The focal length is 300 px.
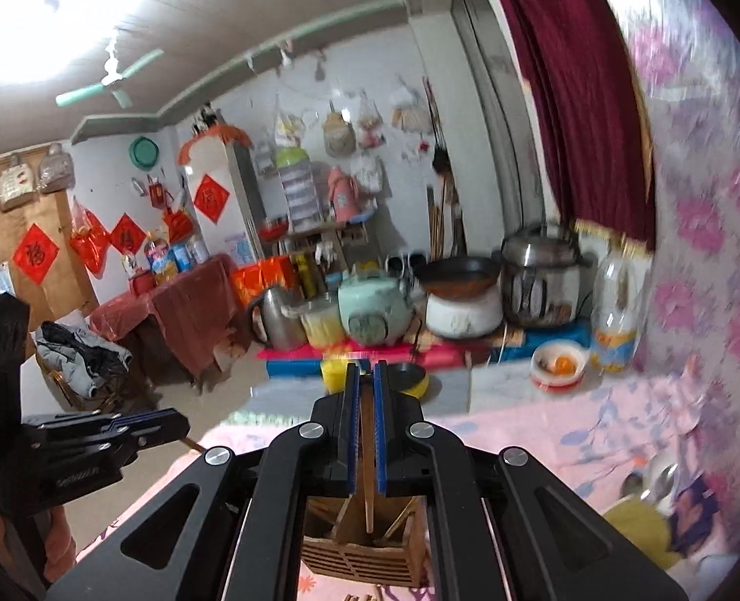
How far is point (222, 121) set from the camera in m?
2.16

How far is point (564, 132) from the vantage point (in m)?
0.63

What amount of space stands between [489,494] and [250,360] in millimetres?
2158

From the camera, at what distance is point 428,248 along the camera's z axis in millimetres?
2346

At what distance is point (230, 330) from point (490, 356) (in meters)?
1.82

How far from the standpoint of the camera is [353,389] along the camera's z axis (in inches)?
3.93

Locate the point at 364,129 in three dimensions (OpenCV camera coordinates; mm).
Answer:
(-40, -1290, 2018)

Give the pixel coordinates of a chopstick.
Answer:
(368, 501)

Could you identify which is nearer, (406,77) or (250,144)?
(406,77)

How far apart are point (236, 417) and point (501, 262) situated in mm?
828

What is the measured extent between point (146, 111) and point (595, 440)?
3.25m

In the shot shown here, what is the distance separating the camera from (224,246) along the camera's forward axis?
229.1 cm

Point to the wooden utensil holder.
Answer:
[362, 559]

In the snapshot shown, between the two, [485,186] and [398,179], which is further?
[398,179]

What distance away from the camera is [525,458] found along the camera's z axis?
6.2 cm

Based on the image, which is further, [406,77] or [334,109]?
[334,109]

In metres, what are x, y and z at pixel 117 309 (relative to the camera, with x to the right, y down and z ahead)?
(-1.552, 0.062, 1.370)

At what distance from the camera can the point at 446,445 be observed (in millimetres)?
71

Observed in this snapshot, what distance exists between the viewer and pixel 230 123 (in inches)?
85.15
